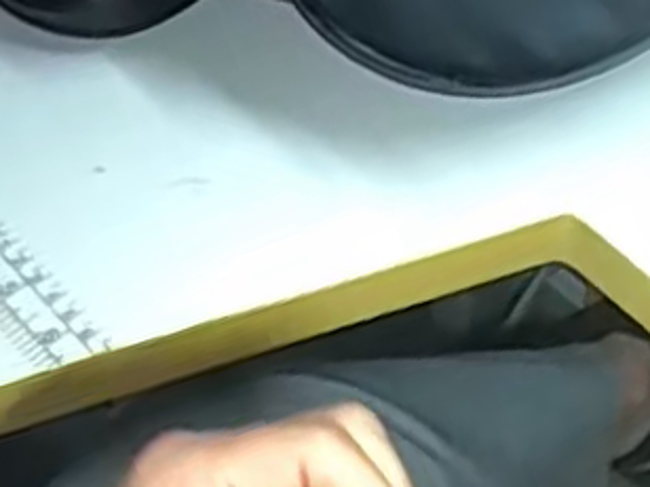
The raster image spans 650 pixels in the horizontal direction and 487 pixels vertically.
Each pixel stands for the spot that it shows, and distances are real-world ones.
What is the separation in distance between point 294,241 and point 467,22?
0.12 m

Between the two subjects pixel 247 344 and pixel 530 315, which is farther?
pixel 530 315

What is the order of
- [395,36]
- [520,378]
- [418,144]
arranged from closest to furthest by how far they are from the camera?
[395,36] < [418,144] < [520,378]

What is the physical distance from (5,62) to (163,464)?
0.792 feet

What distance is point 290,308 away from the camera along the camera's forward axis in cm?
46.2

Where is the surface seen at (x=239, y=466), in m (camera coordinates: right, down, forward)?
(-0.021, 0.056, 0.326)

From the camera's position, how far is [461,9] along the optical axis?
1.495ft

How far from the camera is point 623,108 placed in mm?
492

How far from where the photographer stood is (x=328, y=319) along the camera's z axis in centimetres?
47.2

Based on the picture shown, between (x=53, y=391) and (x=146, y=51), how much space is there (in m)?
0.14

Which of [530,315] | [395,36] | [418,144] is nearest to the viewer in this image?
[395,36]

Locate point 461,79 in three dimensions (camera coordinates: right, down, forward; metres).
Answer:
(0.049, -0.059, 0.446)

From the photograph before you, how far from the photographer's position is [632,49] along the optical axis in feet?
1.54

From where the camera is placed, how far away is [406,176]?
1.669ft

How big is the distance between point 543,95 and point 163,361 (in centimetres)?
17.4

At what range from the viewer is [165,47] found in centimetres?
51.5

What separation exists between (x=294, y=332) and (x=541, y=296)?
534mm

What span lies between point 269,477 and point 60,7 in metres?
0.24

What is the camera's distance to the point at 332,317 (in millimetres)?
472

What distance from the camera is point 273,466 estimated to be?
326 millimetres

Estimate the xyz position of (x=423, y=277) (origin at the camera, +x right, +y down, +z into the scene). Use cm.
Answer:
(3.7, 1.3, 46.5)

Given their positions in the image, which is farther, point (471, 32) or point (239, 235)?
point (239, 235)

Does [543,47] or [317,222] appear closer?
[543,47]
